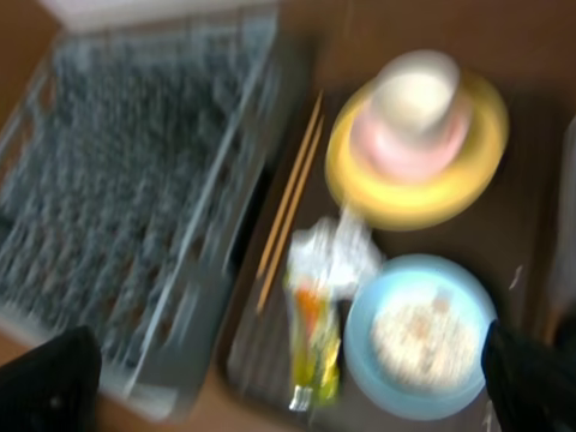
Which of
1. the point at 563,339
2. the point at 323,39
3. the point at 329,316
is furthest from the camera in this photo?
the point at 323,39

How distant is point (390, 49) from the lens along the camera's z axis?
0.510 m

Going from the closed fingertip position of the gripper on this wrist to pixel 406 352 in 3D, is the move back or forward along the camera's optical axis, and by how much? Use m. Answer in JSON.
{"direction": "forward", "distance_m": 0.259}

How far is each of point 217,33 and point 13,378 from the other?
539mm

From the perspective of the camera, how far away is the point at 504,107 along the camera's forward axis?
41.5 centimetres

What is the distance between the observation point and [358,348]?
0.363m

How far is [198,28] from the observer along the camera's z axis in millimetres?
541

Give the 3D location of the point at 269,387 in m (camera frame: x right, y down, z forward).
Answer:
(-0.020, 0.179, 0.407)

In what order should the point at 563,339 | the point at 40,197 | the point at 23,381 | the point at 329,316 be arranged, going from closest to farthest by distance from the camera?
the point at 23,381, the point at 563,339, the point at 329,316, the point at 40,197

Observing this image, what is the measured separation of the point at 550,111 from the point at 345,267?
26.1cm

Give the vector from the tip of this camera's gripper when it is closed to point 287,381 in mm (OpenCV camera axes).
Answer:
(1, 136, 307)

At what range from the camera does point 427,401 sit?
329mm

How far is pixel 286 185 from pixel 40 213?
0.441m

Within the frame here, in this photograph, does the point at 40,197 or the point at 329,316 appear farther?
the point at 40,197

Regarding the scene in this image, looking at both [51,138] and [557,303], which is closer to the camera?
[557,303]

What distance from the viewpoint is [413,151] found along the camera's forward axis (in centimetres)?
37.3

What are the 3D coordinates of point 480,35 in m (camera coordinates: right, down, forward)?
(0.230, -0.216, 0.463)

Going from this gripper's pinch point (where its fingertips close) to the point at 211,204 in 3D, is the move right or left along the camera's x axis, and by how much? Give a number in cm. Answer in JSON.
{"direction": "left", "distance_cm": 8.2}

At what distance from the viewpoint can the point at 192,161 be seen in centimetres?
56.0

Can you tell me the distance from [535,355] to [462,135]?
1.086 ft

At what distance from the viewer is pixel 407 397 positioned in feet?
1.100

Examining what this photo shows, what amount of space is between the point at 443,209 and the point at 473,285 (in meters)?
0.079

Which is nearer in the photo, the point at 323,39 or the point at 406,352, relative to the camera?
the point at 406,352

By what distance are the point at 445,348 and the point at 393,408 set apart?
0.242 feet

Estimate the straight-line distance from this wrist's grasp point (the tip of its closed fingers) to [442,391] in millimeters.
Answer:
295

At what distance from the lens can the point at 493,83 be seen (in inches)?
16.97

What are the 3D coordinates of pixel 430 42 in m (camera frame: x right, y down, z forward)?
(0.179, -0.218, 0.488)
